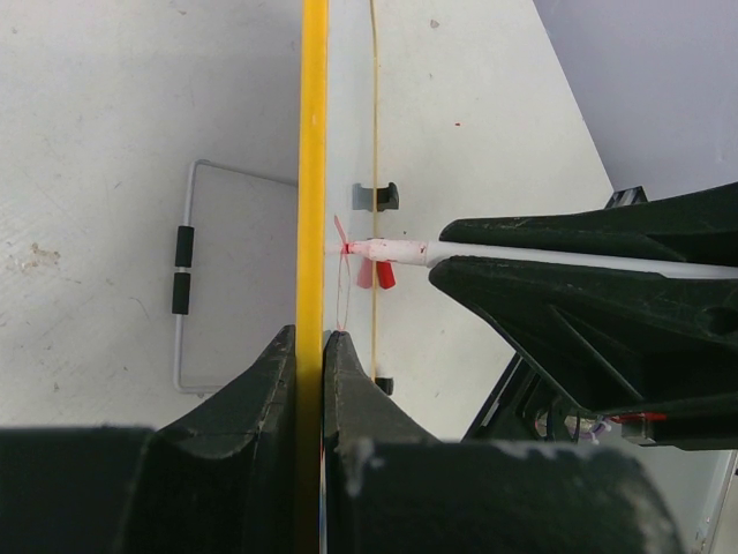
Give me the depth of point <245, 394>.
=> Approximately 91 millimetres.
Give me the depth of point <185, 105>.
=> Approximately 322 millimetres.
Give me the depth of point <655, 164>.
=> Approximately 697 millimetres.
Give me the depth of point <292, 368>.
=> Approximately 108 millimetres.
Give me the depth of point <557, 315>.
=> Approximately 163 millimetres.
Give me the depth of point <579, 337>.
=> Approximately 164 millimetres.
